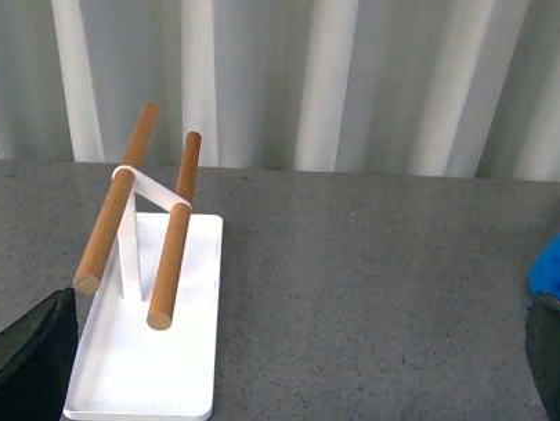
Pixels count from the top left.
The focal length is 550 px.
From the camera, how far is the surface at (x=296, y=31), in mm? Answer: 638 mm
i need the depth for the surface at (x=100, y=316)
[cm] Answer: 46.4 cm
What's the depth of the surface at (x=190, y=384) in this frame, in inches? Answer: 16.3 in
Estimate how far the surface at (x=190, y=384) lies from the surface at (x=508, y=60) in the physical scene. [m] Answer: 0.517 m
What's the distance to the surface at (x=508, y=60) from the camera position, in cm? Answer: 65.9 cm
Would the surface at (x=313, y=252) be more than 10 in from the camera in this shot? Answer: yep
